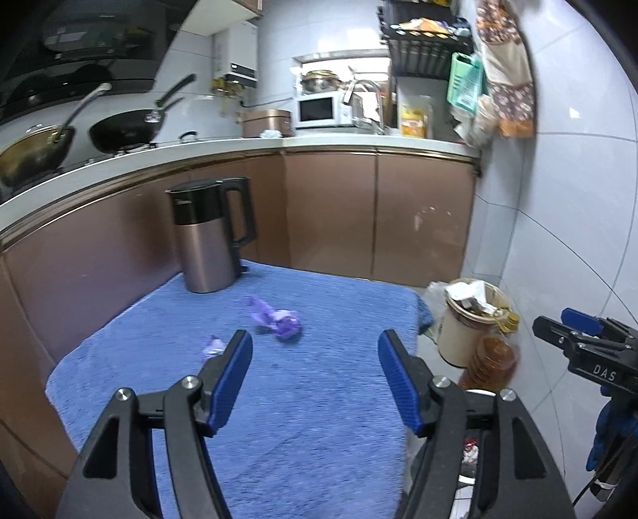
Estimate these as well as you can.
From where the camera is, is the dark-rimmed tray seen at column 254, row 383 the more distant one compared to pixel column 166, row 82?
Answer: dark-rimmed tray not visible
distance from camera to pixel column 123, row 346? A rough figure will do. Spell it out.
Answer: three hundred thirty-five millimetres
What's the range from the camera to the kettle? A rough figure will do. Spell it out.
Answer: four hundred seventy-three millimetres
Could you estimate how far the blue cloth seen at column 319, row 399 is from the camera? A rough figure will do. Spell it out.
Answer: two hundred seventy-four millimetres
